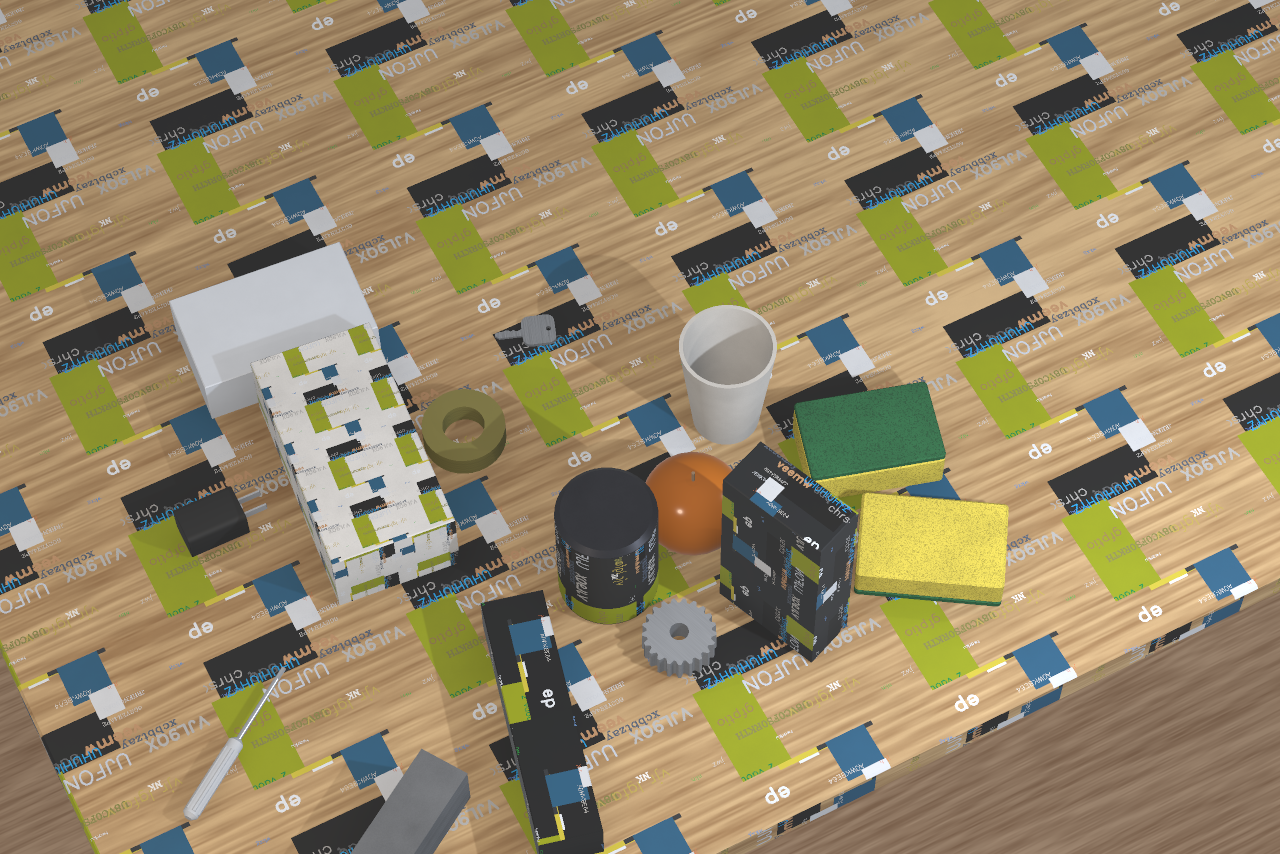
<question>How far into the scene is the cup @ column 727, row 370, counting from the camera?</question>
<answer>Around 2.42 m.</answer>
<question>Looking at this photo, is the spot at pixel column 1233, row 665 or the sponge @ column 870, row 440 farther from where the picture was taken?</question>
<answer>The spot at pixel column 1233, row 665.</answer>
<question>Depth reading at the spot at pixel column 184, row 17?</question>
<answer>Around 2.63 m.</answer>
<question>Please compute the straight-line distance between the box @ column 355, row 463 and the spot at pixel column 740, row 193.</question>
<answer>Around 0.41 m.</answer>
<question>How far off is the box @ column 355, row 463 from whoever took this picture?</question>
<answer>Around 2.33 m.</answer>
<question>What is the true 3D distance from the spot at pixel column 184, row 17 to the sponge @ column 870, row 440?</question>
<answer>Around 0.70 m.</answer>
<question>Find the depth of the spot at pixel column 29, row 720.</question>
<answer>Around 3.25 m.</answer>
